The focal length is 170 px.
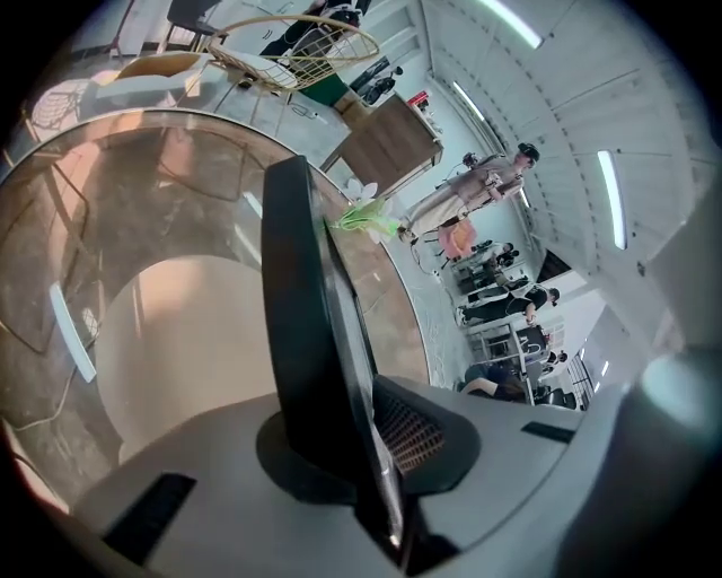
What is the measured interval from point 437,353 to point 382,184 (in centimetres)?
148.2

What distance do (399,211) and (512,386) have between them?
7.925 ft

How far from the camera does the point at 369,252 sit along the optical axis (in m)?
0.27

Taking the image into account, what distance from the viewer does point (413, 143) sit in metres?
0.80

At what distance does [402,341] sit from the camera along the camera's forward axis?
0.938 ft

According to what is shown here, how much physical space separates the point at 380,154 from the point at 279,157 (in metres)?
1.00

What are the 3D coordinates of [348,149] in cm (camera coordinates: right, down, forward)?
(-9.6, -95.3, 93.7)

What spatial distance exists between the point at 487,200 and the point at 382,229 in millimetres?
1696

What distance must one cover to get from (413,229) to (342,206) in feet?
5.59

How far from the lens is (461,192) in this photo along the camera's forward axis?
1319 millimetres

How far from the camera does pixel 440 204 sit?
1478 mm

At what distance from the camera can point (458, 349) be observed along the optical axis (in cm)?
204.1

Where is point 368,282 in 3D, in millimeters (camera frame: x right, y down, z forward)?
(10, -19, 291)

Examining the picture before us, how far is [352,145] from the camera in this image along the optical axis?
912 millimetres

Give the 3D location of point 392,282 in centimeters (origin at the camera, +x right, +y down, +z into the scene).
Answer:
(5.0, -1.9, 28.9)

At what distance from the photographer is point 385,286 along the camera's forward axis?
291 mm

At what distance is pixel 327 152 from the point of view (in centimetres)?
134.3
